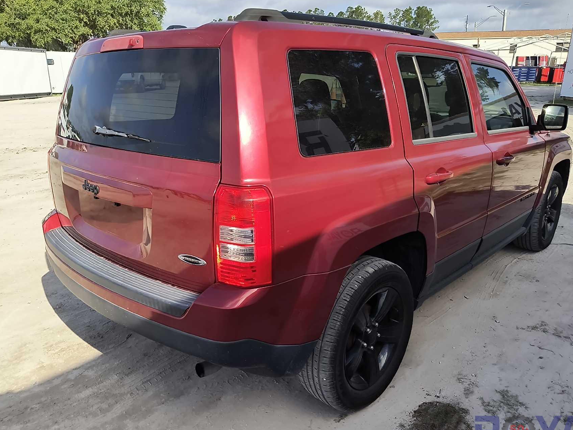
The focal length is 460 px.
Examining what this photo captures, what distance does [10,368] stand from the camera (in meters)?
2.83

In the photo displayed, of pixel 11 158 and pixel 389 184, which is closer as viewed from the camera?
pixel 389 184

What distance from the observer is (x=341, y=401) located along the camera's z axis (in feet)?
7.66

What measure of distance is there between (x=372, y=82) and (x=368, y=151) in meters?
0.38

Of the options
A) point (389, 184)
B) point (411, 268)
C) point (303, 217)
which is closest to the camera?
point (303, 217)

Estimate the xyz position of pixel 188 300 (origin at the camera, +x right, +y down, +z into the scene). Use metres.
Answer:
(-0.43, 0.37, 2.01)

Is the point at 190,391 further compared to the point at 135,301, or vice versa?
the point at 190,391

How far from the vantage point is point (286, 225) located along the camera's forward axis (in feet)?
6.33

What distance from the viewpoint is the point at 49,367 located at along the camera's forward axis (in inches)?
112

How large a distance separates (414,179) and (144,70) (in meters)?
1.52

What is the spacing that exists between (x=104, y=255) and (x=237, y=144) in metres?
1.10

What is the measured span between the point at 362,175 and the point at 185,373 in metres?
1.62

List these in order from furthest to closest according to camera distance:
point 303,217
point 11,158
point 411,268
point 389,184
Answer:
point 11,158 > point 411,268 > point 389,184 > point 303,217

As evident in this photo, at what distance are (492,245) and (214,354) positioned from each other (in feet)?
8.67

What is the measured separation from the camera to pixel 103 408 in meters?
2.50

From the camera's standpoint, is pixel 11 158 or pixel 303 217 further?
pixel 11 158

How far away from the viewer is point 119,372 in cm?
281

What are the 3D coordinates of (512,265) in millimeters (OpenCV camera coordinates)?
(2170, 484, 4427)

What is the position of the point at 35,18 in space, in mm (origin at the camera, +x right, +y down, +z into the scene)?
(-18905, -14817, 34946)

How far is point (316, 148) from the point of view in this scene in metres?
2.10

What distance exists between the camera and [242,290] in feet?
6.30

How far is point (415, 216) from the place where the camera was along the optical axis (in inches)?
100

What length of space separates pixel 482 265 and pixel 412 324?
176 centimetres
